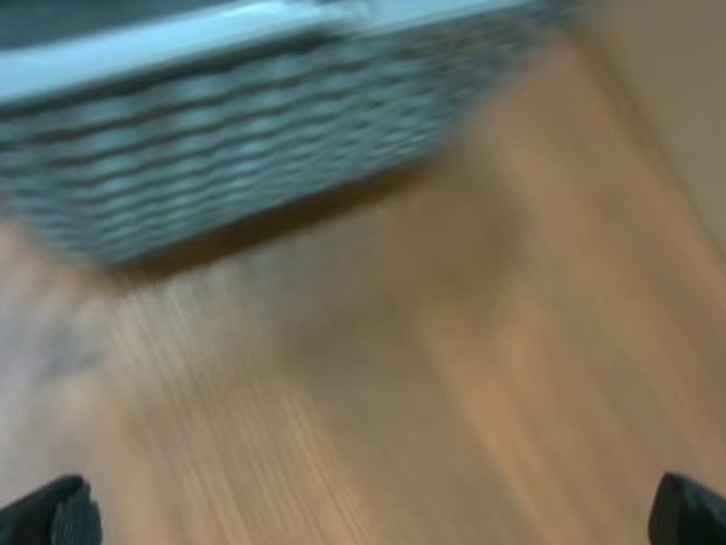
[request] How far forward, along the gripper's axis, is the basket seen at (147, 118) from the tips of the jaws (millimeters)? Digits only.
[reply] 153
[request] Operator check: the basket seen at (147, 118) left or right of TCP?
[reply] left
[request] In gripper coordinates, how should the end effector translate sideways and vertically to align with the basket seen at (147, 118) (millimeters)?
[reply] left by 88, up by 44
